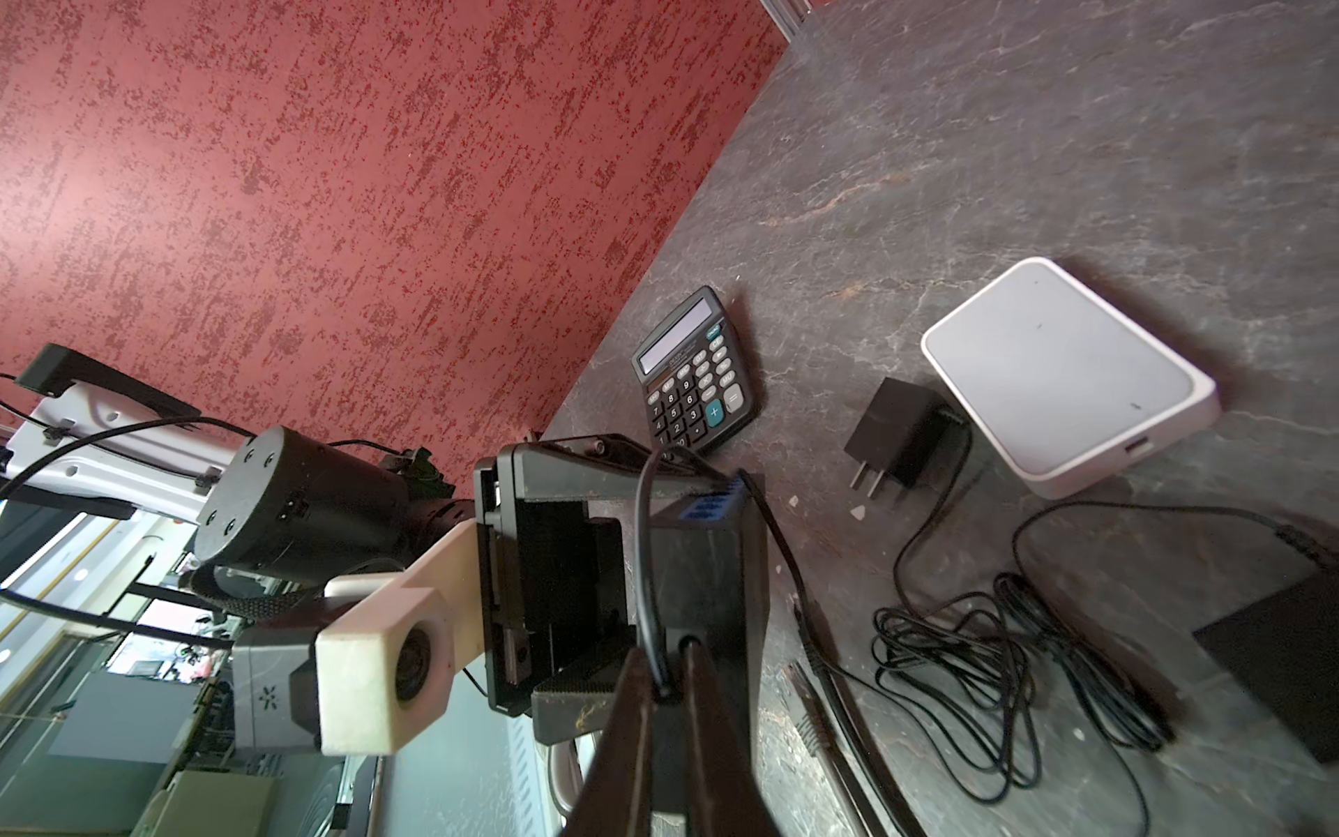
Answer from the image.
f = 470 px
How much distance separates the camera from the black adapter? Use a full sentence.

The black adapter has a depth from the camera of 10.1 in.

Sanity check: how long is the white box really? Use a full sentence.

Lengthwise, the white box comes in at around 4.1 in.

